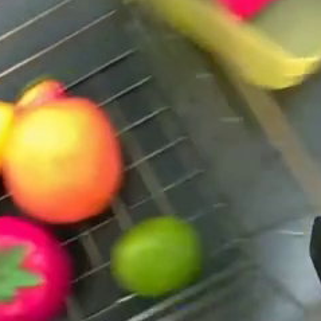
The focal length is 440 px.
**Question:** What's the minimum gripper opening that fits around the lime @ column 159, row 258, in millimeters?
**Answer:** 54 mm

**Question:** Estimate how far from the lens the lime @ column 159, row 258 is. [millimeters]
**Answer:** 246 mm

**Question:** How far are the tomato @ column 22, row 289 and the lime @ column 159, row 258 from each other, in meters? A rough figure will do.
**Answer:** 0.08 m

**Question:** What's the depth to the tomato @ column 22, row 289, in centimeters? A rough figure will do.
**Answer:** 24 cm

